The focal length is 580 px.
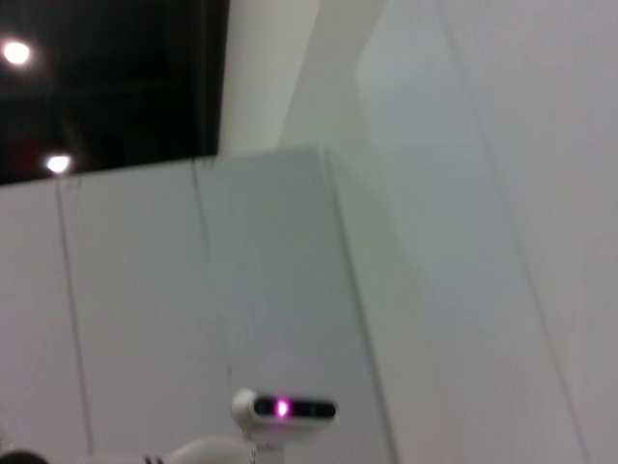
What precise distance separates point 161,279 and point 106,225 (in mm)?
212

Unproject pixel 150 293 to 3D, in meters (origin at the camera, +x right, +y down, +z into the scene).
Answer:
(-0.436, 0.156, 1.546)

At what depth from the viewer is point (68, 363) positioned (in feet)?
4.91

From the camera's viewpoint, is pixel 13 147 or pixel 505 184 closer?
pixel 505 184

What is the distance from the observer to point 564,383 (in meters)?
0.72

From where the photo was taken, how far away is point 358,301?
1.54 m

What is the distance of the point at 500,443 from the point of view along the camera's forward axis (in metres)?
0.90

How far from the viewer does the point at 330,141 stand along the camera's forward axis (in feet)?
4.99

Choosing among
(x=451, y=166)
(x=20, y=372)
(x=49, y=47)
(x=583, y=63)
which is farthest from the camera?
(x=49, y=47)

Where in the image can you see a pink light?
(283,407)

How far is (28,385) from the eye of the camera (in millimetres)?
1471

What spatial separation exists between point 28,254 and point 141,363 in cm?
41.8

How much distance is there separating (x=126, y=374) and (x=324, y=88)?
88.7 centimetres

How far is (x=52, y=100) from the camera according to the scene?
452.7 cm

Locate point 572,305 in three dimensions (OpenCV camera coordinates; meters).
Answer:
(0.294, 0.082, 0.677)

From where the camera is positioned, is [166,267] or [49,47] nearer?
[166,267]

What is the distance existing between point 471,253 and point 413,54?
343 millimetres

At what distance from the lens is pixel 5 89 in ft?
14.06
